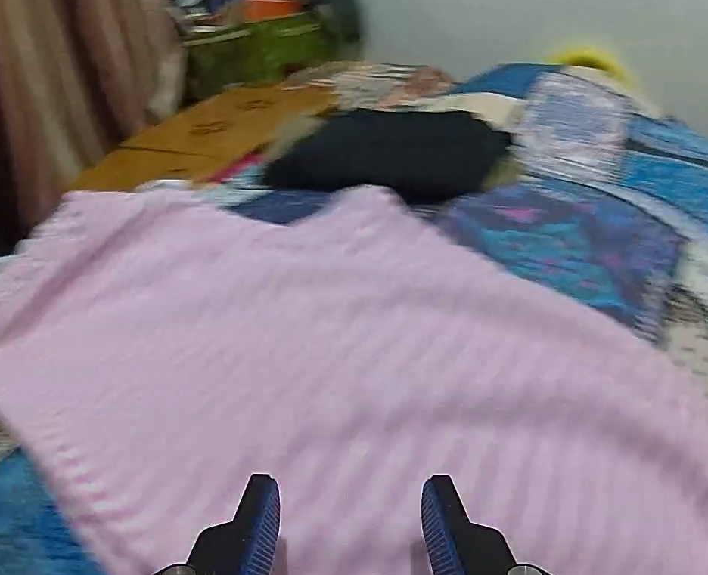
Operator: Tell me: the striped pants at [360, 366] or the surface at [153, 8], which is nearer the camera?
Robot: striped pants at [360, 366]
Operator: How far does the camera sit from the surface at [439, 7] (centimetres)? Number only.
Robot: 149.8
Operator: Check whether the distance from the camera to the surface at [115, 574] is below 20 cm.
Robot: yes
Operator: does the camera sit more than 10 cm from the surface at [520, 312]
Robot: yes
Operator: How far are the surface at [33, 62] and the striped pants at [360, 366] from each other (centimetres)? Number only.
Robot: 172.6
Operator: Depth estimate for the surface at [268, 212], please. Answer in centimetres. Number only.
Robot: 44.1
Operator: The surface at [299, 410] closer than 40 cm to the lens?
Robot: yes
Operator: Tell me if the surface at [33, 62] is beyond 200 cm from the camera.
Robot: no
